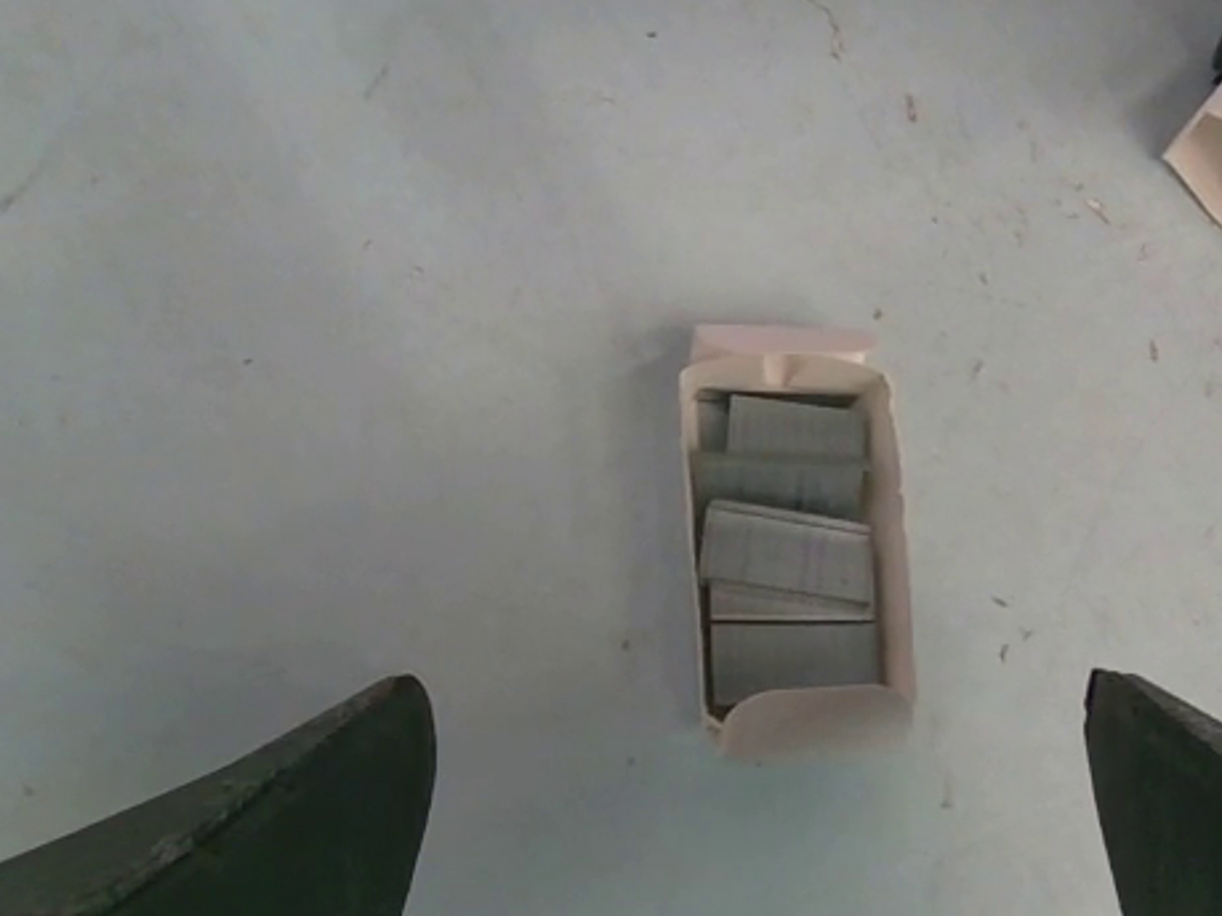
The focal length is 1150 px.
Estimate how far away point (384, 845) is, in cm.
13.0
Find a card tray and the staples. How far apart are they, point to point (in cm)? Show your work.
Card tray: at (898, 539), depth ≈ 18.3 cm
Staples: at (792, 552), depth ≈ 17.9 cm
Difference in the image plane ≈ 1.7 cm
Depth difference = 18.3 − 17.9 = 0.4 cm
Distance = √(difference in the image plane² + depth difference²) = √(1.7² + 0.4²) = 1.7 cm
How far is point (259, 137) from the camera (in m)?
0.180
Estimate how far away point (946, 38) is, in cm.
21.4
